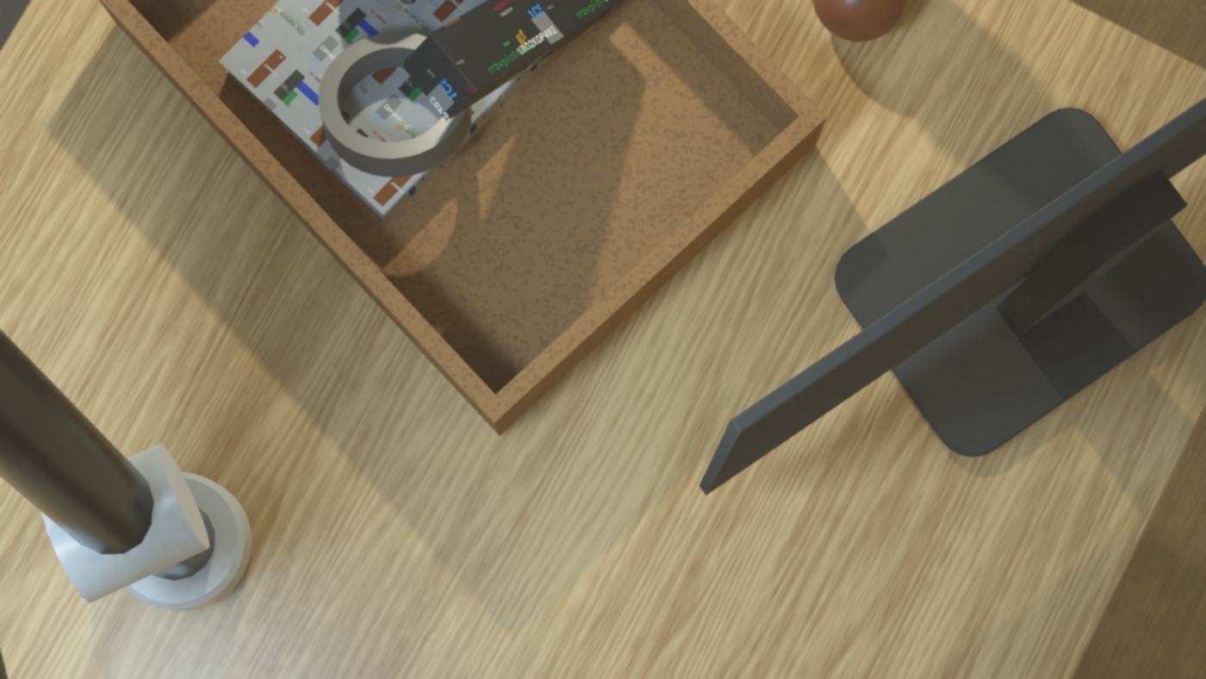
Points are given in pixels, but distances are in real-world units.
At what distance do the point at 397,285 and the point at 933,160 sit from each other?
0.383 meters

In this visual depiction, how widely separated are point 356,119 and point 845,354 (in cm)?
54.2

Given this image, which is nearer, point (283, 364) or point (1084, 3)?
point (283, 364)

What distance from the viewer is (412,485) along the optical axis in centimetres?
145.9

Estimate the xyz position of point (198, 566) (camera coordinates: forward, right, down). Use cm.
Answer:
(139.9, -26.4, 14.8)

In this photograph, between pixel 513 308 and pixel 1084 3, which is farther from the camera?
pixel 1084 3

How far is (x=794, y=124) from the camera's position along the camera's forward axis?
1.423 meters

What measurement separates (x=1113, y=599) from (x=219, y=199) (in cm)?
121.9

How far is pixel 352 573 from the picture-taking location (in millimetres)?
1449

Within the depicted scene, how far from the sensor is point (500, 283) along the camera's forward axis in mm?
1479

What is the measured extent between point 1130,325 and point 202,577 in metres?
0.650

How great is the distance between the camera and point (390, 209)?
146.3cm

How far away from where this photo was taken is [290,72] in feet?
4.841

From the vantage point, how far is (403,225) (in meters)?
1.485

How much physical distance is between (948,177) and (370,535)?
0.470 meters

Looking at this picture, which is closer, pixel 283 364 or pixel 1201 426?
pixel 283 364

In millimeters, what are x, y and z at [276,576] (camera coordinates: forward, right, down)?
(1449, -221, 160)

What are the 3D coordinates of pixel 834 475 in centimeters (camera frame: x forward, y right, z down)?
(146.1, 15.8, 9.2)

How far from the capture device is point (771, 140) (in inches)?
58.87

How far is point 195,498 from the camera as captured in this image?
142.2cm

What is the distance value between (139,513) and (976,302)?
509mm
